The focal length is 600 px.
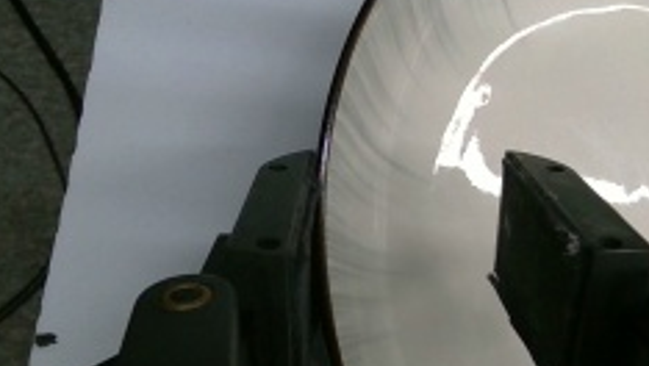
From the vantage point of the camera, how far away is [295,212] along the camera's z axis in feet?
0.274

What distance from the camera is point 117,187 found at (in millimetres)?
115

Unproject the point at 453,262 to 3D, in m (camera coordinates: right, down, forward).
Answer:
(0.025, 0.015, 0.114)

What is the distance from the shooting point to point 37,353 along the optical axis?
0.343 feet

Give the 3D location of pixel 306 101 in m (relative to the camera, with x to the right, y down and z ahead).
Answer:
(-0.003, -0.017, 0.127)

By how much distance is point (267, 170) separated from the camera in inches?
3.82

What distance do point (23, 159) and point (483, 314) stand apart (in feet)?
2.468

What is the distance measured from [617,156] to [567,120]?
0.58 inches

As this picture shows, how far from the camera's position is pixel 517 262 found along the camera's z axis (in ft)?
0.302

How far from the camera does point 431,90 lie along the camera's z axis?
0.389 ft

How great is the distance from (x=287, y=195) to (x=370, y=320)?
1.14 inches

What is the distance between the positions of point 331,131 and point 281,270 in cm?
2.9

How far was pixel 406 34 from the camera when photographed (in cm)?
10.9

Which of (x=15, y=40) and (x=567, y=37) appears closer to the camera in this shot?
(x=567, y=37)

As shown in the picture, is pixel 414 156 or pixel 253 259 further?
pixel 414 156

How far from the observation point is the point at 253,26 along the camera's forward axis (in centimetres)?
13.0

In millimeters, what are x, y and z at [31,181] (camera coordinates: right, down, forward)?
(-348, -1, 748)

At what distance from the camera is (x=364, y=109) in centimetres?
10.5

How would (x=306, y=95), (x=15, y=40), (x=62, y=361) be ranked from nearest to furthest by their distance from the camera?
(x=62, y=361)
(x=306, y=95)
(x=15, y=40)

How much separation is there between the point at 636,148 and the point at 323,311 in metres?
0.093

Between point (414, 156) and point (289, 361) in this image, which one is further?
point (414, 156)

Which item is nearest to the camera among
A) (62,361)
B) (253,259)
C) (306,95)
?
(253,259)

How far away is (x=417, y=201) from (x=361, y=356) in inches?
1.25
